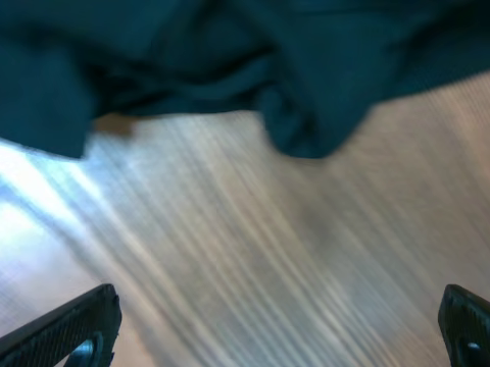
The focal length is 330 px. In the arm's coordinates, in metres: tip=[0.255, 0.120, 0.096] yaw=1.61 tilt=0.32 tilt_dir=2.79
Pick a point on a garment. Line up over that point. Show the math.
Garment: pixel (64, 61)
Where the gripper would land: (258, 210)
Gap right in the picture ≈ -0.102 m
Gap up in the picture ≈ 0.084 m
Picture right, in the arm's axes = (cos(yaw), sin(yaw)) = (cos(1.61), sin(1.61)) = (-0.039, 0.999)
Picture up, in the arm's axes = (-sin(yaw), cos(yaw)) = (-0.999, -0.039)
Move = gap right × picture right + gap up × picture up = -0.102 × (-0.039, 0.999) + 0.084 × (-0.999, -0.039) = (-0.080, -0.105) m
Goal = tip + move = (0.255, 0.120) + (-0.080, -0.105) = (0.175, 0.015) m
Distance to move = √((-0.080)² + (-0.105)²) = 0.132 m
Lined up before moving (within 0.02 m)? 0.132 ≥ 0.02, so no
